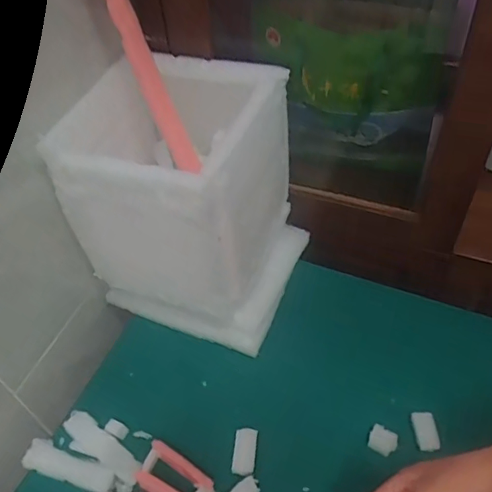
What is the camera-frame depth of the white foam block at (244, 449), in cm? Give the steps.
Edges: (247, 427), (242, 476)
Physical size across the view ≈ 5.8 cm
Apparent size = √((247 - 242)² + (476 - 427)²) = 49 px
Focal length ≈ 530 px
Distance = focal length · physical size / apparent size = 530 · 5.8 / 49 = 62.7 cm
